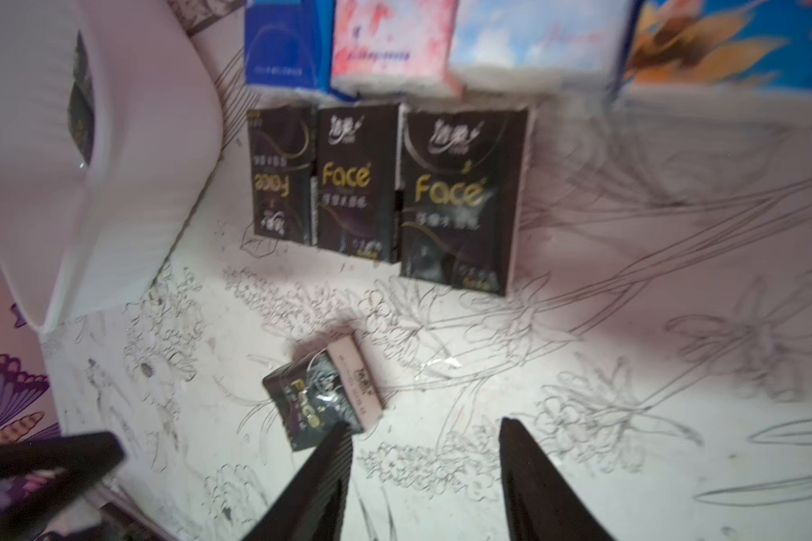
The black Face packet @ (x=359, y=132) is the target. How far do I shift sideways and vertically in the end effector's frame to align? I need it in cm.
Move 3 cm left and 8 cm up.
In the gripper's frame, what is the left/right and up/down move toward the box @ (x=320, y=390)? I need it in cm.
It's 6 cm left and 4 cm down.
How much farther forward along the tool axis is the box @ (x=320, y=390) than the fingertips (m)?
About 0.05 m along the axis.
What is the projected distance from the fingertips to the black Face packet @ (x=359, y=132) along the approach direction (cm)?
8 cm in the pointing direction.
